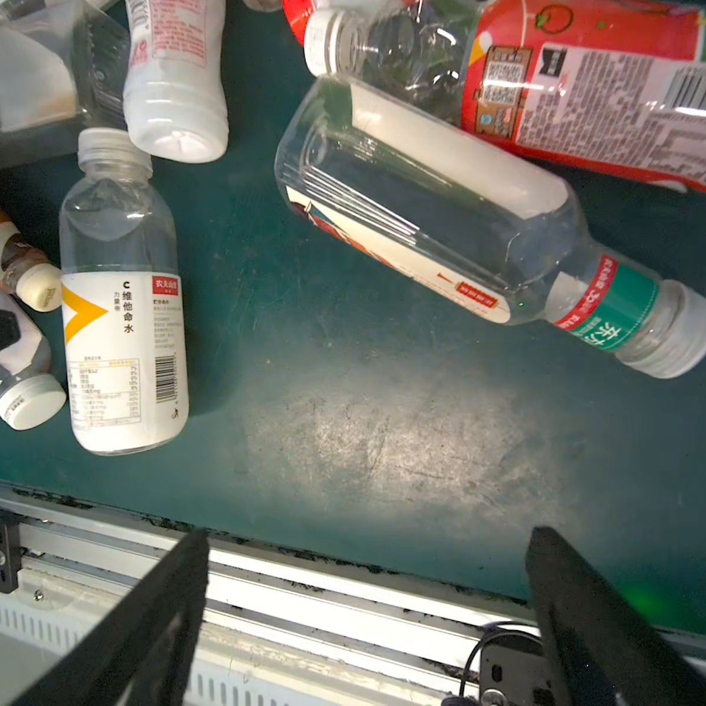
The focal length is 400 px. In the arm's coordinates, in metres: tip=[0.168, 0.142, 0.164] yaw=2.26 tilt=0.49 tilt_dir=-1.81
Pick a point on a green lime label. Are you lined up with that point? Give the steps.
Green lime label: pixel (615, 305)
Going straight down, the gripper lands at: (433, 395)
Error right in the image ~ 0.082 m
Error up in the image ~ 0.053 m
Image right, in the arm's axes = (cos(yaw), sin(yaw)) = (cos(2.26), sin(2.26)) = (-0.636, 0.772)
Image up, in the arm's axes = (-sin(yaw), cos(yaw)) = (-0.772, -0.636)
Move = error right * image right + error up * image up = 0.082 * (-0.636, 0.772) + 0.053 * (-0.772, -0.636) = (-0.093, 0.030) m
Goal = tip + move = (0.168, 0.142) + (-0.093, 0.030) = (0.075, 0.172) m
Length of the move = sqrt((-0.093)**2 + 0.030**2) = 0.098 m
Lined up (within 0.02 m)? 0.098 >= 0.02, so no
